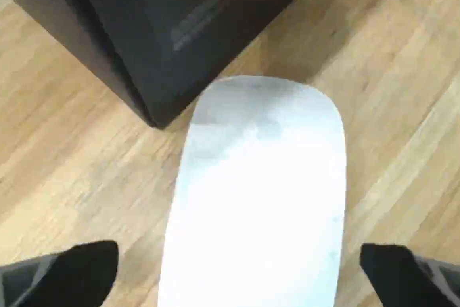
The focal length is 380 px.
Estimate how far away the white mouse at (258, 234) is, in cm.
12.7
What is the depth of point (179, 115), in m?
0.153
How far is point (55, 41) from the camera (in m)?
0.160
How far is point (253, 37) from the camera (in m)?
0.158
